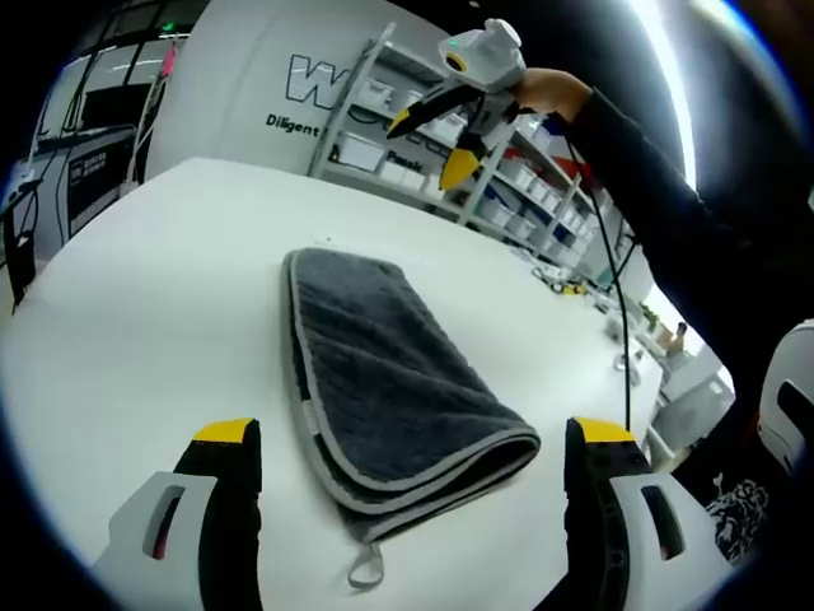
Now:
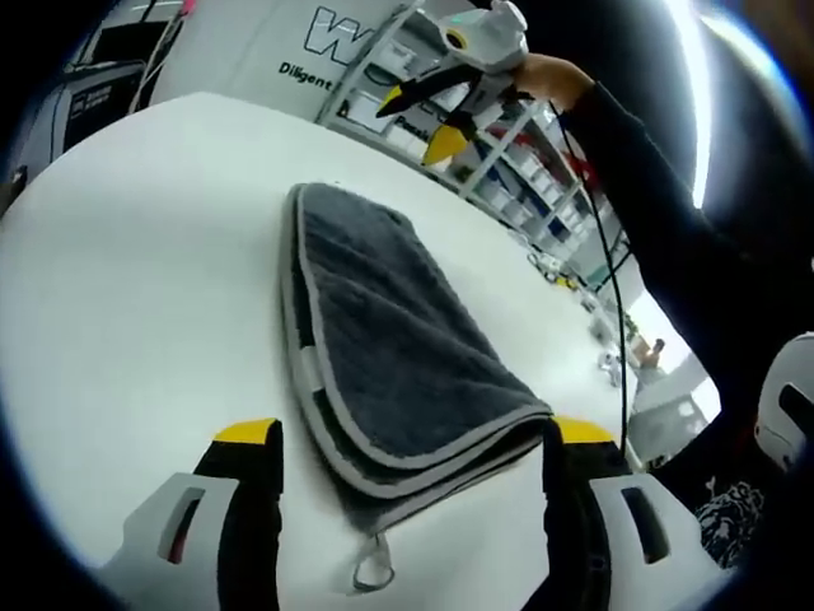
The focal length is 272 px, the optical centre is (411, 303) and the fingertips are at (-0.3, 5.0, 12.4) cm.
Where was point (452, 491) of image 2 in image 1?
[438, 510]
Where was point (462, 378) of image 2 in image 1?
[442, 412]
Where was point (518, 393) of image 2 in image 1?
[499, 419]
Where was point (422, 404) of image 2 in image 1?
[403, 437]
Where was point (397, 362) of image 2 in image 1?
[381, 405]
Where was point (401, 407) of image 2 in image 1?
[384, 442]
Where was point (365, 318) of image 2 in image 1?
[352, 372]
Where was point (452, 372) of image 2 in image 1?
[432, 408]
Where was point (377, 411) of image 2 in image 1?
[364, 447]
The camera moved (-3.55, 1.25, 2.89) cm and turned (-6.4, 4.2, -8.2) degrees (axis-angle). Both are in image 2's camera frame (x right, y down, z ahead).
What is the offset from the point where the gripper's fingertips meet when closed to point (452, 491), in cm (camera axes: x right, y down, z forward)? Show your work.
Match in image 1: (438, 510)
Lens distortion: too large to triangulate
Estimated depth ≈ 14.1 cm
Right of the camera ≈ 2.6 cm
Down from the camera ≈ 11.9 cm
From the fingertips = (right, down, depth) − fingertips = (2.6, 11.9, 14.1) − (-0.3, 5.0, 12.4) = (2.9, 6.9, 1.7) cm
If I closed now, would that point be between the fingertips? no
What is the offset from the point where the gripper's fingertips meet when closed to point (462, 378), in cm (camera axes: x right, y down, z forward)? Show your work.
Match in image 1: (442, 412)
Lens distortion: small
Corrected for the turn = (442, 412) rotated by (6.4, -4.2, 8.2) degrees = (408, 380)
Disparity in x = 408 − 462 = -54 px
Pixels from centre = 408 − 411 = -3 px
Depth = (focal length × move right − pixels from centre × move ahead) ÷ disparity = (272 × (-3.55) − (-3) × 2.89) ÷ (-54) = (-965.6 − (-8.67)) ÷ (-54) = -956.93 ÷ (-54) = 17.7 cm
Right of the camera ≈ 3.4 cm
Down from the camera ≈ 5.1 cm
From the fingertips = (right, down, depth) − fingertips = (3.4, 5.1, 17.7) − (-0.3, 5.0, 12.4) = (3.7, 0.1, 5.3) cm
If I closed now, would that point be between the fingertips? no
